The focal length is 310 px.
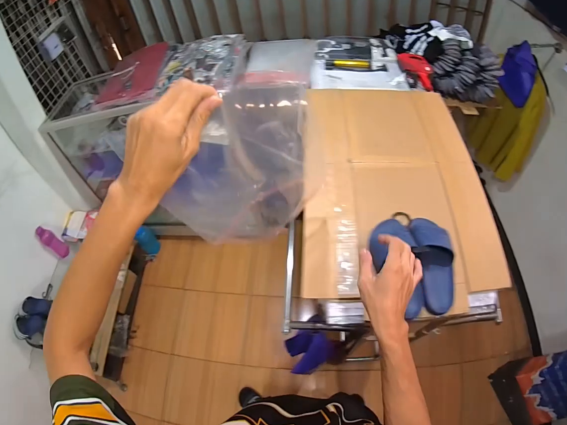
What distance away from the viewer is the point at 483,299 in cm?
56.4

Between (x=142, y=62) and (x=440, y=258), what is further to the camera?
(x=142, y=62)

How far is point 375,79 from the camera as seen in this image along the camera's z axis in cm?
103.3

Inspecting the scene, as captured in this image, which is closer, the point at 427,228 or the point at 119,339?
the point at 427,228

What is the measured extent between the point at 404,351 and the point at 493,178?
5.510ft

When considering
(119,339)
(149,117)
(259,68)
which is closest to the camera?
(149,117)

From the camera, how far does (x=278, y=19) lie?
1.856 metres

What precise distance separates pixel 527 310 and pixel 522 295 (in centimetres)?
10.0

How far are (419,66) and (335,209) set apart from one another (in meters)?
0.737

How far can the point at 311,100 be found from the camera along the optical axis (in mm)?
956

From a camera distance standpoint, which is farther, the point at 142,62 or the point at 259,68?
the point at 259,68

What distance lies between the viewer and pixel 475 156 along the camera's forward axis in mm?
1619

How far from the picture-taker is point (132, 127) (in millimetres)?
275

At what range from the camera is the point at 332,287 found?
617mm

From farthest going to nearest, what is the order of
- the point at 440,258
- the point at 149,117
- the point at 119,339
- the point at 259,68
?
the point at 119,339 > the point at 259,68 > the point at 440,258 > the point at 149,117

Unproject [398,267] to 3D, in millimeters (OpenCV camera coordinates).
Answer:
(173, 82, 432)

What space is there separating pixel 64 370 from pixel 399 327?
1.522ft

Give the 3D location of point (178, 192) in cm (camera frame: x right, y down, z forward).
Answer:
(-54.3, -10.5, 151.6)

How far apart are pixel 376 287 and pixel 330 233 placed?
27.4 cm

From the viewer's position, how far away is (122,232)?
29.8 centimetres

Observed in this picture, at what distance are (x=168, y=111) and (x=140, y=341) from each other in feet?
5.404

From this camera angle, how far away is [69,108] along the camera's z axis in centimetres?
125.0

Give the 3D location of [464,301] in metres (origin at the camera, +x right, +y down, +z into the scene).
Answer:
(0.398, 0.193, 0.567)
